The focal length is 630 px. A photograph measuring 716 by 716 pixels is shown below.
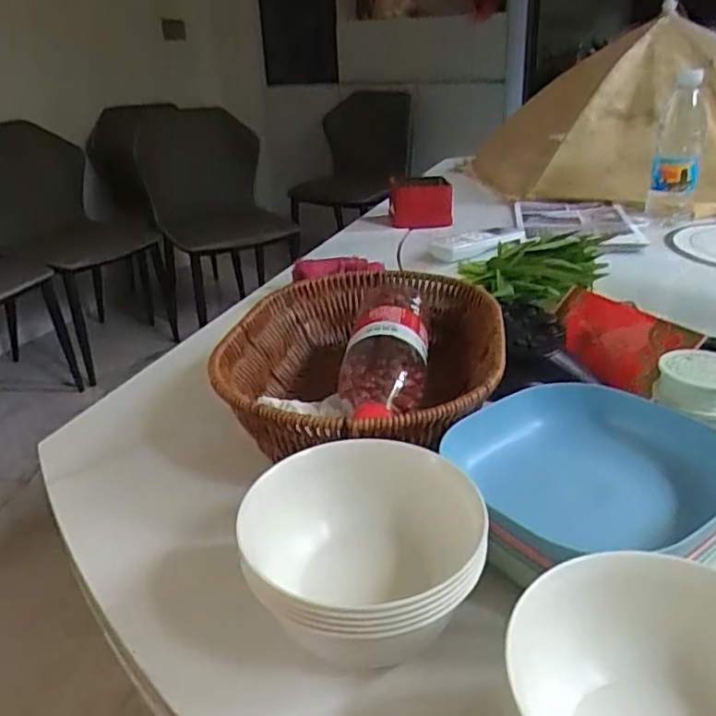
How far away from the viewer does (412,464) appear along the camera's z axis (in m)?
0.333

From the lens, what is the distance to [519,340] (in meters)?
0.491

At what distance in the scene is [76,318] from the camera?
90.18 inches

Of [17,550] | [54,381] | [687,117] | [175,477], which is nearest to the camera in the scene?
[175,477]

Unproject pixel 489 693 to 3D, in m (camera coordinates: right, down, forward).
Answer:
(0.057, 0.147, 0.275)

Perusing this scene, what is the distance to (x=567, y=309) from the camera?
57.7 cm

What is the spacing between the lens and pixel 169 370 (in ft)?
1.912

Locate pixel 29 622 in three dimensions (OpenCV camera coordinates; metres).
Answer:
(-0.671, 0.539, 1.283)

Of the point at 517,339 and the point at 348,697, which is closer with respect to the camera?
the point at 348,697

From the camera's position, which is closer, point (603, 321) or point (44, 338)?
point (603, 321)

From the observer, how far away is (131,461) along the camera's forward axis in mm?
455

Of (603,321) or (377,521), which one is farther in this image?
(603,321)

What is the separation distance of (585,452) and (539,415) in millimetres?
37

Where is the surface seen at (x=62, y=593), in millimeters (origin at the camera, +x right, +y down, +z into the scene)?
(-609, 485, 1295)

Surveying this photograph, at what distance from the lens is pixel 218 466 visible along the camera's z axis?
443mm

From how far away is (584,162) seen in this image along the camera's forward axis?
1118 millimetres

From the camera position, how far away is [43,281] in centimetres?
220.3

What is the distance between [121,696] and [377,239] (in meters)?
0.863

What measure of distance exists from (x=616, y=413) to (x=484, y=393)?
0.081 meters

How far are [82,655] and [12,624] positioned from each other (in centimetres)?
25.1

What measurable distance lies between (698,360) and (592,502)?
0.123 meters

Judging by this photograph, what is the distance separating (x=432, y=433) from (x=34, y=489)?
1688mm

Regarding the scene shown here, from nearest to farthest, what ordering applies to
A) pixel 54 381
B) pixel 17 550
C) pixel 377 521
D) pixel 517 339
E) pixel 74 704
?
pixel 377 521 < pixel 517 339 < pixel 74 704 < pixel 17 550 < pixel 54 381
